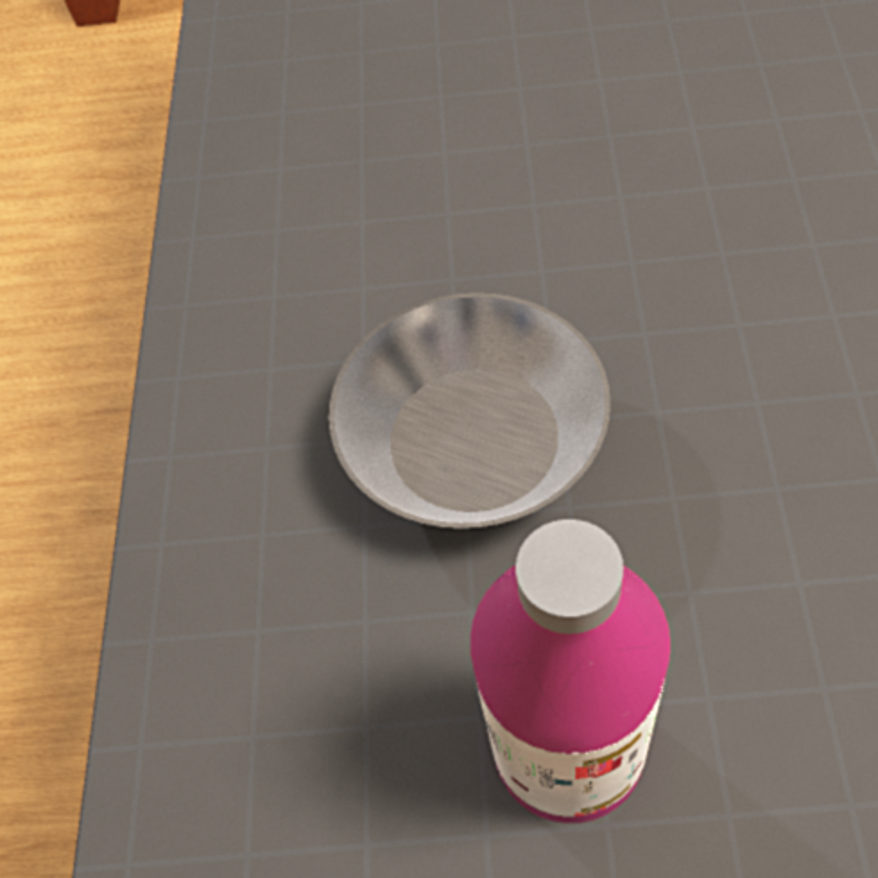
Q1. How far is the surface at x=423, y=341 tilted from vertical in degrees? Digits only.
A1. 36

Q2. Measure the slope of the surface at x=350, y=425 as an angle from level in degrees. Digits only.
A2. 57

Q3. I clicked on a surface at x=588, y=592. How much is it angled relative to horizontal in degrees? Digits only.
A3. 0

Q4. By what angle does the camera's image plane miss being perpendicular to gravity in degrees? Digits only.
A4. 33

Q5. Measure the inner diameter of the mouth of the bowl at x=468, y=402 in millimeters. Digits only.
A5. 131

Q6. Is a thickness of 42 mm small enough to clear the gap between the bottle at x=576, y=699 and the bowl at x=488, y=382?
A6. Yes

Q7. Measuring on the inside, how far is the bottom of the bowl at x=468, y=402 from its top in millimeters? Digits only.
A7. 32

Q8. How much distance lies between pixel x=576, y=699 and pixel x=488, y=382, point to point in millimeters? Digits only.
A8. 259

